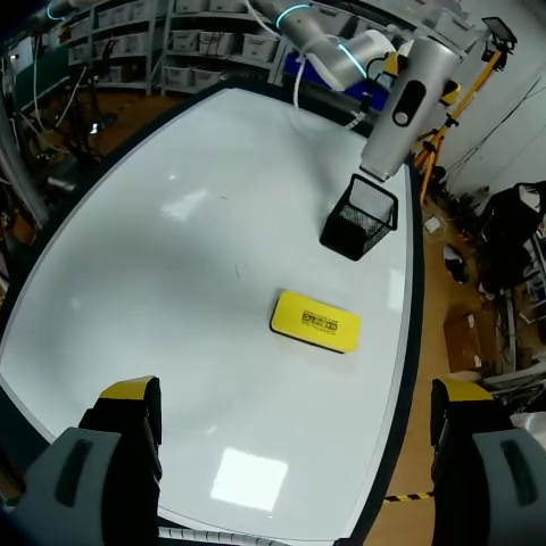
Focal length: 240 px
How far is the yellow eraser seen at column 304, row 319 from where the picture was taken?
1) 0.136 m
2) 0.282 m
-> 2
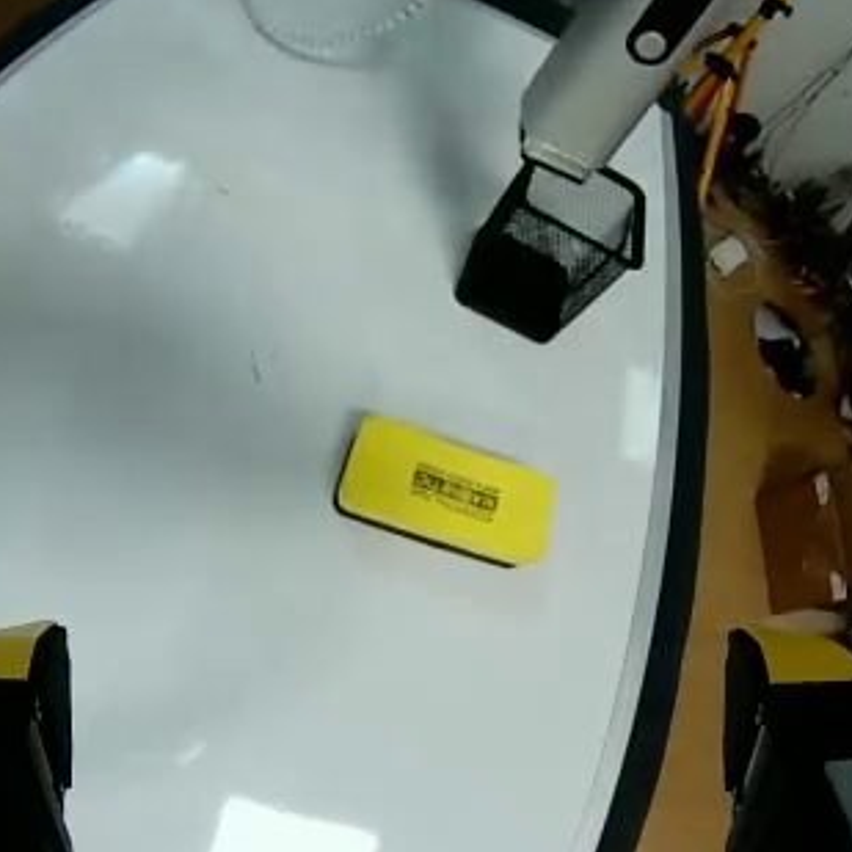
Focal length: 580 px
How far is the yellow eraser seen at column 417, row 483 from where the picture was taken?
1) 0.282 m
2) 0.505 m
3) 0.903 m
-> 1
